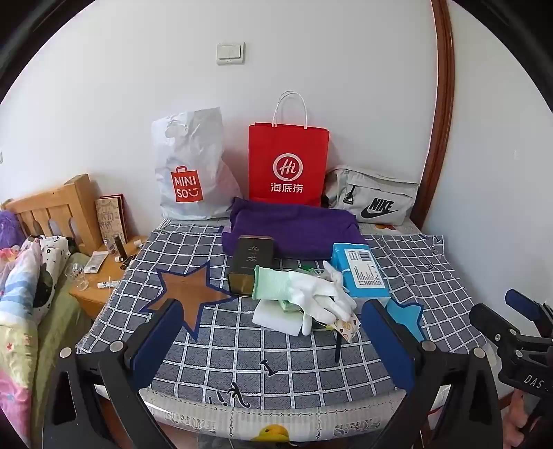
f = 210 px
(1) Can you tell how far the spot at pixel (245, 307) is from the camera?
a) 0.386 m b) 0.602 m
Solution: a
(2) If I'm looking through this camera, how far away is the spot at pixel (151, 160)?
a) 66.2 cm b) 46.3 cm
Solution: a
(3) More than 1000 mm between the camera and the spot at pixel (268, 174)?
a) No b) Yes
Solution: a
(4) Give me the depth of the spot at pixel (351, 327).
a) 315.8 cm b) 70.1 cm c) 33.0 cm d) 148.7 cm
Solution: c
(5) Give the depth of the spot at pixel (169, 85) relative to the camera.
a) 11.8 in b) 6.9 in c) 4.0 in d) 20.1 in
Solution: d
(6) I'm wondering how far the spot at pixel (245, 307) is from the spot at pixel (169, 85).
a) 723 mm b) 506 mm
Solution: a
